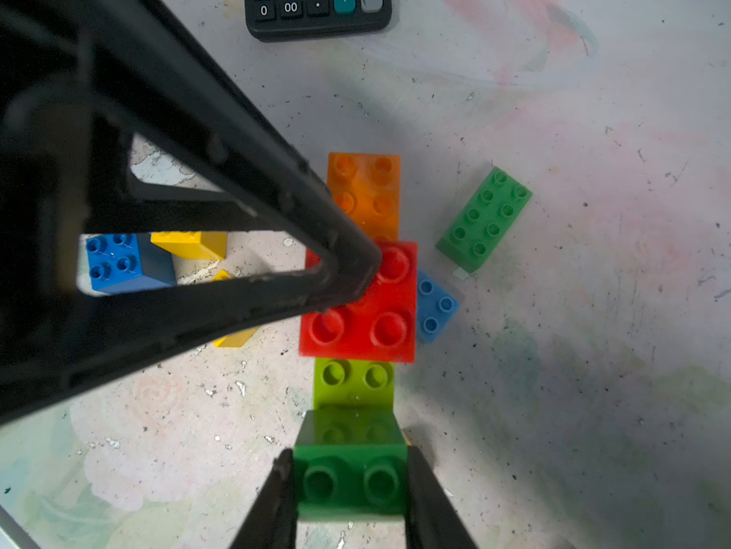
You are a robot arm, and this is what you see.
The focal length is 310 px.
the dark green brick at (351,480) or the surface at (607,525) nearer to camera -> the dark green brick at (351,480)
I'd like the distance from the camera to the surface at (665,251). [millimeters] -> 246 millimeters
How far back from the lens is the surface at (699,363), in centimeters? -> 23.0 centimeters
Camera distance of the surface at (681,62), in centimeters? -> 28.4 centimeters
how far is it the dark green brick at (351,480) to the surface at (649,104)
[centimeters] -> 35.3 centimeters
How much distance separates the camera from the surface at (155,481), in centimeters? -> 19.2 centimeters
